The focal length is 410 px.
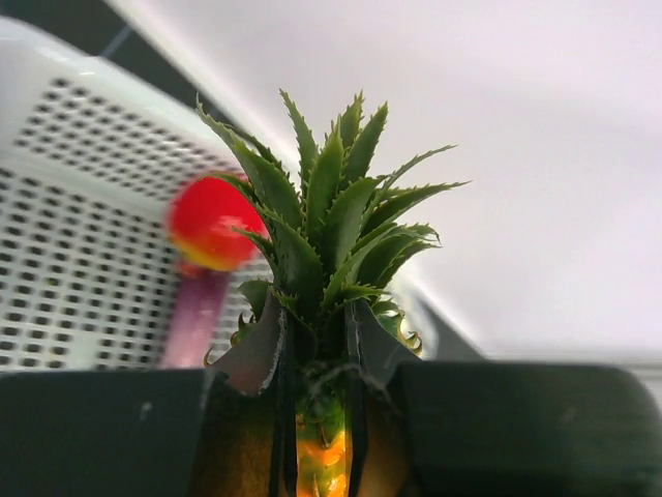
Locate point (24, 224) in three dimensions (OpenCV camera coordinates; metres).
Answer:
(-0.212, -0.018, 0.277)

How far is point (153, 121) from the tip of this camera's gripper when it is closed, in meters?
0.200

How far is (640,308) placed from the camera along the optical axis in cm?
59.5

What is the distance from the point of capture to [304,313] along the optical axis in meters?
0.122

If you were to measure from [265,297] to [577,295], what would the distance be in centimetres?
62.2

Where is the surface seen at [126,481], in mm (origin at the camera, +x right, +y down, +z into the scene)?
(-16, 18, 30)

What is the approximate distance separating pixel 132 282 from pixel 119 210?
2.30 inches

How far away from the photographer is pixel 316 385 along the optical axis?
0.119 meters

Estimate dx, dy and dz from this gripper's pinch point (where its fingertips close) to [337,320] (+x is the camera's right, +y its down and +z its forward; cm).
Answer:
(0.5, 0.2, -2.9)

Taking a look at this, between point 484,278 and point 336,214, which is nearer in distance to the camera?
point 336,214

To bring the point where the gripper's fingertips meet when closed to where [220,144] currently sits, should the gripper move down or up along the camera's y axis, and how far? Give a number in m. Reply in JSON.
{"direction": "up", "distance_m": 0.096}

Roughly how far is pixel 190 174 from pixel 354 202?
24.3 cm

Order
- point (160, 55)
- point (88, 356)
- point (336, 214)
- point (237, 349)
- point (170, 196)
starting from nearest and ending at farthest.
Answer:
1. point (237, 349)
2. point (336, 214)
3. point (88, 356)
4. point (170, 196)
5. point (160, 55)

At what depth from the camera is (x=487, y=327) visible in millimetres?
791

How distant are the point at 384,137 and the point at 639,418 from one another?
0.437 m

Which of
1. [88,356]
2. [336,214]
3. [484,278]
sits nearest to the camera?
[336,214]

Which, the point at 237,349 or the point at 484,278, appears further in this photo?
the point at 484,278

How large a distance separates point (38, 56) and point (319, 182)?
0.201 meters

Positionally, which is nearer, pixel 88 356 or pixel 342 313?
pixel 342 313

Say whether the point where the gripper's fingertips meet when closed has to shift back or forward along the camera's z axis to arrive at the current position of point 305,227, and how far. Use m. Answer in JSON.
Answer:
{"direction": "back", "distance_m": 0.027}

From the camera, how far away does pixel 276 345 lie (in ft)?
0.303

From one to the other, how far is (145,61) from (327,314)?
1.147ft

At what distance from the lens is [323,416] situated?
119 millimetres

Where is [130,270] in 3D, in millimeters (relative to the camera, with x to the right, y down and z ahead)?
(-162, 16, 325)

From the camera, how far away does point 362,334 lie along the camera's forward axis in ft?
0.325

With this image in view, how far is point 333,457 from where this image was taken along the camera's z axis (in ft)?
0.406

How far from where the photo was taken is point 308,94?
42.2cm
